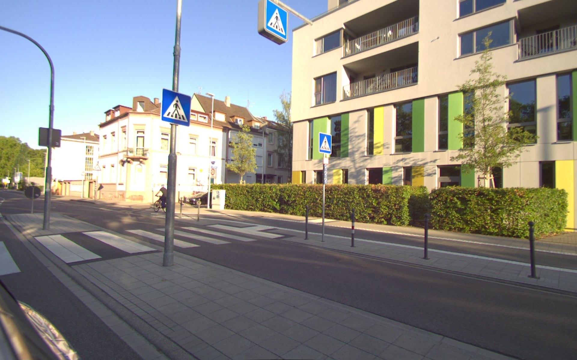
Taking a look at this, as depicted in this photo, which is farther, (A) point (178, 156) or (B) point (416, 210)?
(A) point (178, 156)

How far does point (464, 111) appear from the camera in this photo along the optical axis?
15.4 meters

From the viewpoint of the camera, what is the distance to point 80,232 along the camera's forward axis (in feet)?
30.3

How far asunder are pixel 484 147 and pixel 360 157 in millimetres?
6706

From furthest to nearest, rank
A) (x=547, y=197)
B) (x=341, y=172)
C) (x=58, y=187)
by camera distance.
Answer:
1. (x=58, y=187)
2. (x=341, y=172)
3. (x=547, y=197)

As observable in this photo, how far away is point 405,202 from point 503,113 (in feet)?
16.7

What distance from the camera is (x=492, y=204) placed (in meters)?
10.8

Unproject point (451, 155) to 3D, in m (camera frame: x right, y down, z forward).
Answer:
(8.70, -1.18, 15.54)

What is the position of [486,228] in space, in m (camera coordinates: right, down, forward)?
(8.16, 1.93, 12.12)

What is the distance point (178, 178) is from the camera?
1366 inches

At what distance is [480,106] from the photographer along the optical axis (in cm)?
1245

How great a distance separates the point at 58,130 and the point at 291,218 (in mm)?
10652

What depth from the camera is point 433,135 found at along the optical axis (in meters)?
16.2

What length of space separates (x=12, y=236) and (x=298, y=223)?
32.3ft

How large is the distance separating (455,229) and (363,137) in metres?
8.61

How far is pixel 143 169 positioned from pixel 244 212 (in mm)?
18036

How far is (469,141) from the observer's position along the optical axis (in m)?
13.1

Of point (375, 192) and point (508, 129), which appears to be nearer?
point (508, 129)

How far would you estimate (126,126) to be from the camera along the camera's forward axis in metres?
33.0

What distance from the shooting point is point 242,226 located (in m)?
12.5

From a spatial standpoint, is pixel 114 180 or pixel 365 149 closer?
pixel 365 149

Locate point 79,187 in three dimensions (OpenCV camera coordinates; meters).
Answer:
(-31.43, 1.20, 46.04)

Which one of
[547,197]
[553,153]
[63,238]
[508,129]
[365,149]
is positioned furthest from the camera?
[365,149]
